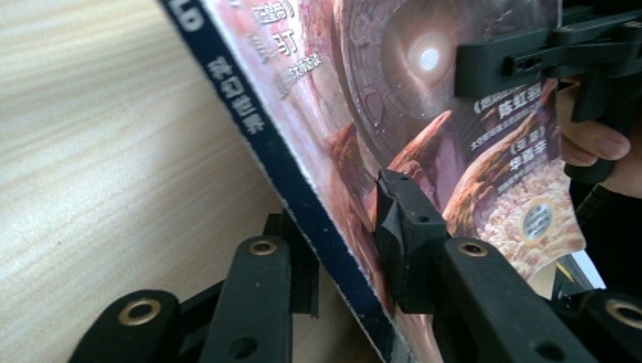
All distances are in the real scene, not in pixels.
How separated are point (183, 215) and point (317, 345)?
8.7 centimetres

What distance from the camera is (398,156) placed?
0.453 ft

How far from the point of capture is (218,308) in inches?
2.23

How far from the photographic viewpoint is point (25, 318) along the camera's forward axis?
11.5 centimetres

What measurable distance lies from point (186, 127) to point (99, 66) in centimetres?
5.8

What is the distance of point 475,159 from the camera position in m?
0.161

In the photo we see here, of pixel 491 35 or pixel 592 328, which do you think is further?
pixel 491 35

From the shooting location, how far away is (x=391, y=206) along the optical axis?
0.089 m

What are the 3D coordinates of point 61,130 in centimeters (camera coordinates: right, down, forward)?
(-12.2, -2.4, 15.4)

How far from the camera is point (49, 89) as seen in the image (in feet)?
0.534

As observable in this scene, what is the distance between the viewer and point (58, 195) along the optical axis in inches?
5.48

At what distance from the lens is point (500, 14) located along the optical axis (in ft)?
0.471

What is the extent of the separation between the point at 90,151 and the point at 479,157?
0.186 m

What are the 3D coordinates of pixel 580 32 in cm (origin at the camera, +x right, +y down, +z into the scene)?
(11.0, -6.3, 13.9)

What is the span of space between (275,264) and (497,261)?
4.5 cm

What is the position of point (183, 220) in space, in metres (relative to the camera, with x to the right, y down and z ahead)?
(-0.065, 0.018, 0.156)

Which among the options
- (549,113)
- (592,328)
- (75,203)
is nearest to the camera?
(592,328)

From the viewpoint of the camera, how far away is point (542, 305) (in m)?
0.055

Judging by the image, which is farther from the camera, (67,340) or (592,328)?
(67,340)

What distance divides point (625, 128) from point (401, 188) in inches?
7.34

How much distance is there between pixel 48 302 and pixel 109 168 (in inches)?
2.40

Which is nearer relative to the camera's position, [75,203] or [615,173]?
[75,203]

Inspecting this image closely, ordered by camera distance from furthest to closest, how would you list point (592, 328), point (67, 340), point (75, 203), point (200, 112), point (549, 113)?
point (200, 112) > point (549, 113) > point (75, 203) > point (67, 340) > point (592, 328)
